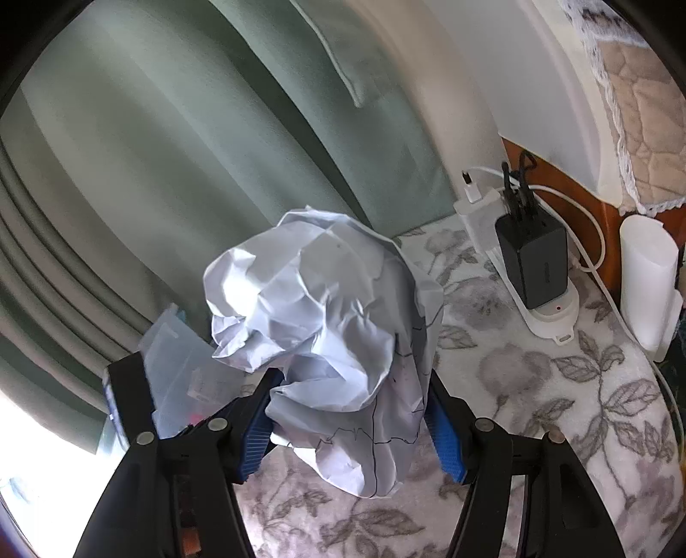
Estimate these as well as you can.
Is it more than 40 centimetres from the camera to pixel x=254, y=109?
No.
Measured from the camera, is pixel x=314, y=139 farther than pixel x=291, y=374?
Yes.
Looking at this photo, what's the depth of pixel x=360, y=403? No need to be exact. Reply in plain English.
It's 8 centimetres away.
